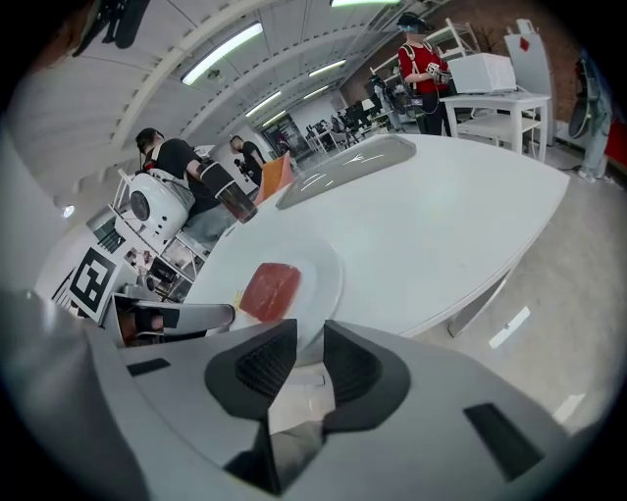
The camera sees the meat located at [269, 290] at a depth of 14.1 cm.
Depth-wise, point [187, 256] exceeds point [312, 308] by 146.0 cm.
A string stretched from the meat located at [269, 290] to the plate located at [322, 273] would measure 5.7 cm.
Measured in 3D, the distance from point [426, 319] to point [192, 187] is 120.7 cm.
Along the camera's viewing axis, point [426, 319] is 8.1 cm out.
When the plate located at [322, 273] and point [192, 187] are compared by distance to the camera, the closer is the plate located at [322, 273].
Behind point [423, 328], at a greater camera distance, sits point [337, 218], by 13.4 cm.
